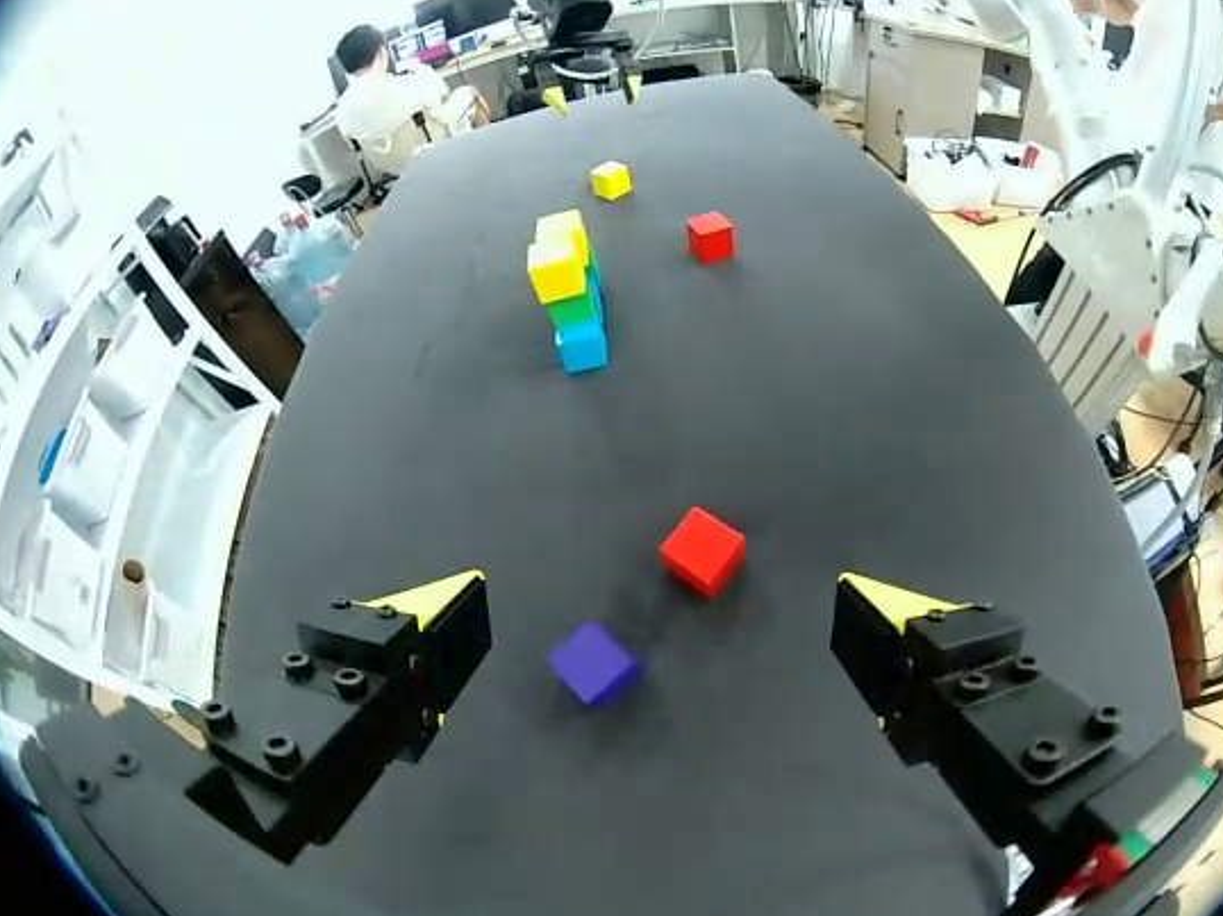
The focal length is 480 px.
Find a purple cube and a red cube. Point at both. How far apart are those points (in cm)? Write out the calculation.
Purple cube: pixel (594, 664), depth: about 19.5 cm
Red cube: pixel (701, 553), depth: about 22.3 cm
Offset in the image plane: about 6.8 cm
Depth offset = 22.3 - 19.5 = 2.8 cm
Straight-line distance = sqrt(offset in the image plane^2 + depth offset^2) = sqrt(6.8^2 + 2.8^2) = 7.4 cm
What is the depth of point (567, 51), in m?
0.472
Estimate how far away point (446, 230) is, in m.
0.514
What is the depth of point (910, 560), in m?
0.226
